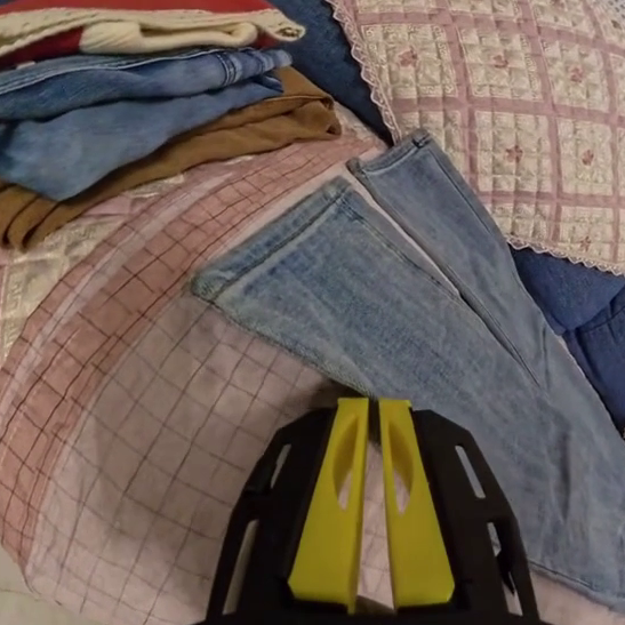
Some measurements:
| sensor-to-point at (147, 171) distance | 264 mm |
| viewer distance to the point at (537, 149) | 484 mm |
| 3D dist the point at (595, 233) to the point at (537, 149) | 221 mm |
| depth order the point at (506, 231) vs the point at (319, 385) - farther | The point at (506, 231) |
